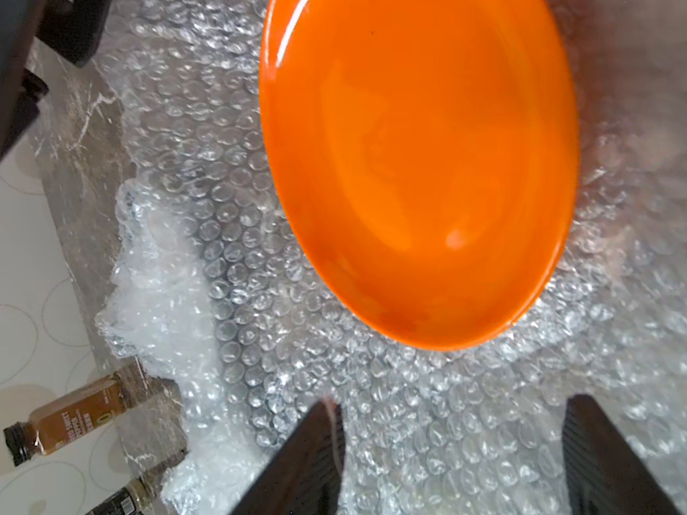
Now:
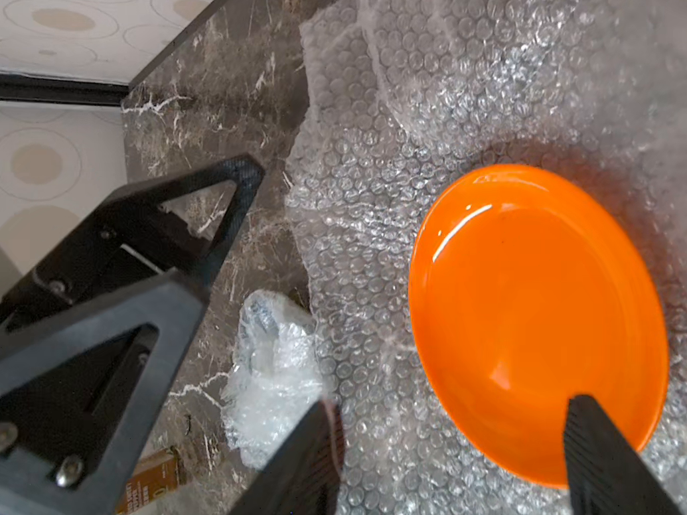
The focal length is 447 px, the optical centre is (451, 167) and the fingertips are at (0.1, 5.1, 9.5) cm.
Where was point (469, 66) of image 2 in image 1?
out of view
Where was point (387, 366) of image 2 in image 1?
[248, 218]
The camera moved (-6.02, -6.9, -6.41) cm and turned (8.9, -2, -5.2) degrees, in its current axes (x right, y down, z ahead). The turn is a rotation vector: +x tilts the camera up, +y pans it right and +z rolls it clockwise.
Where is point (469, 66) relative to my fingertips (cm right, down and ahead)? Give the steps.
Same point in image 1: out of view, so can't triangulate
Depth ≈ 26.8 cm
Right of the camera ≈ 1.1 cm
Down from the camera ≈ -5.7 cm
Offset = (right, down, depth) - fingertips = (1.1, -5.7, 26.8) - (0.1, 5.1, 9.5) = (1.0, -10.8, 17.3) cm
Between the fingers? no
